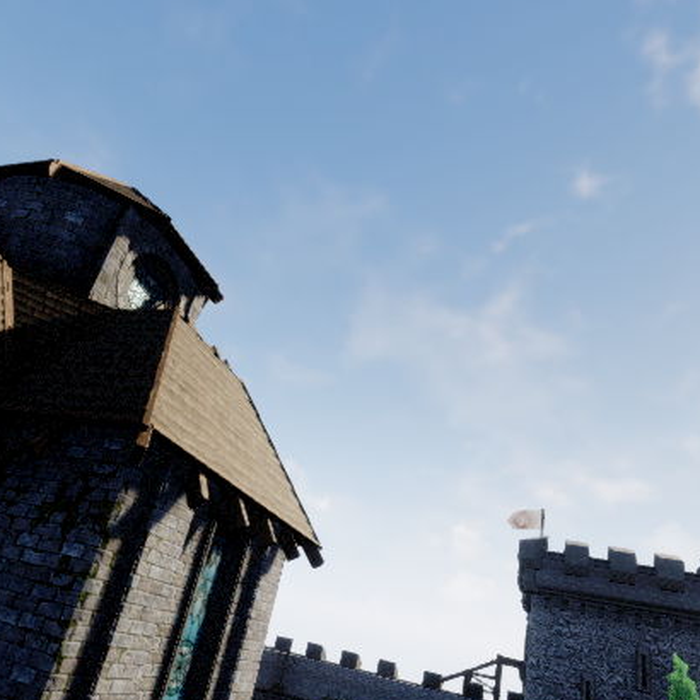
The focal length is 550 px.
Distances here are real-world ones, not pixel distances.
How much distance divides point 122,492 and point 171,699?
4.04 meters

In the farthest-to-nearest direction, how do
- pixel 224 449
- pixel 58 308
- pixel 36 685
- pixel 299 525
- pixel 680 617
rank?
1. pixel 680 617
2. pixel 299 525
3. pixel 58 308
4. pixel 224 449
5. pixel 36 685

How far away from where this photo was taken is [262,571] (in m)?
10.5

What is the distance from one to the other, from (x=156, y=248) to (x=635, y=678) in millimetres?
33972

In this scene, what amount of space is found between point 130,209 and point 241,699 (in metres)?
10.6

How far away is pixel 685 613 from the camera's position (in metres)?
30.6

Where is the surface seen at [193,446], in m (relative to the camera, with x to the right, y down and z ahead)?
(-2.35, 1.49, 8.03)

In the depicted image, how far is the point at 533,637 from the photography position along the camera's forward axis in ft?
105

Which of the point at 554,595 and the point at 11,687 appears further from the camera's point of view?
the point at 554,595

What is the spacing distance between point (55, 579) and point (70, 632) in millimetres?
714

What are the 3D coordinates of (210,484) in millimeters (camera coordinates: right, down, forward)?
(-2394, 2346, 9108)

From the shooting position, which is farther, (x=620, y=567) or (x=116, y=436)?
(x=620, y=567)

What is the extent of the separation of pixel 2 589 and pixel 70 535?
3.65 feet

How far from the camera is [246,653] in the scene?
992 cm

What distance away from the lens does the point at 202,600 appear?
9184mm

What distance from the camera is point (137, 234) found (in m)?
12.9

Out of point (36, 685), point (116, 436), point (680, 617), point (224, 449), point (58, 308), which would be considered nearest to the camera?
point (36, 685)

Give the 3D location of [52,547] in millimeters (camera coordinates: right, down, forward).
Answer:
(-3944, 2635, 6861)

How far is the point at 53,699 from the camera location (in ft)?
19.6

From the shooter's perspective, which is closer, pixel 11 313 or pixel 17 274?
pixel 11 313

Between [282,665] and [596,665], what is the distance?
21116mm

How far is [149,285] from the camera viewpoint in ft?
44.6

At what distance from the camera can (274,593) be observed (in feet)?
36.0
